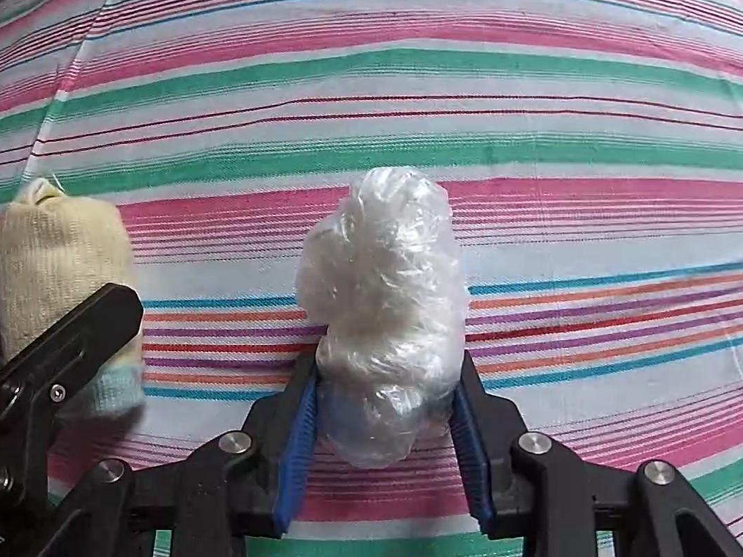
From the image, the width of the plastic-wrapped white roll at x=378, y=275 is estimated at 3.5 centimetres.
